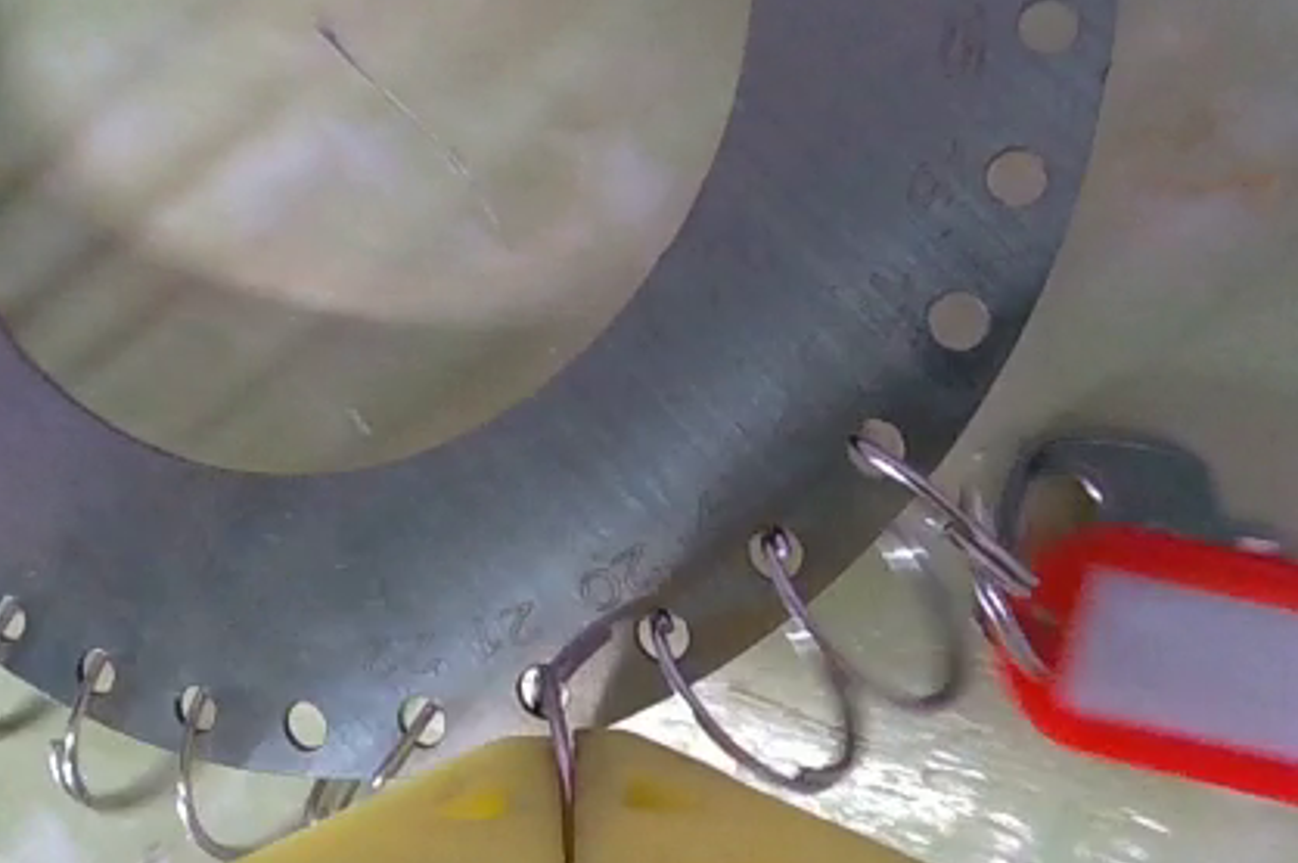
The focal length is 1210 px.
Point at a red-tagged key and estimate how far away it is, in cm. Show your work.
Pixel: (1265, 672)
Endpoints: (1234, 791), (1291, 556)
Size in pixels = sqrt((1291 - 1234)^2 + (791 - 556)^2) = 242 px
Actual size: about 2.3 cm
Depth = focal length * actual size / size in pixels = 1210 * 2.3 / 242 = 11.5 cm
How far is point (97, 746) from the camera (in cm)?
14.5
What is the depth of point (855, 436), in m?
0.116
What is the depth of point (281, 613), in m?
0.133
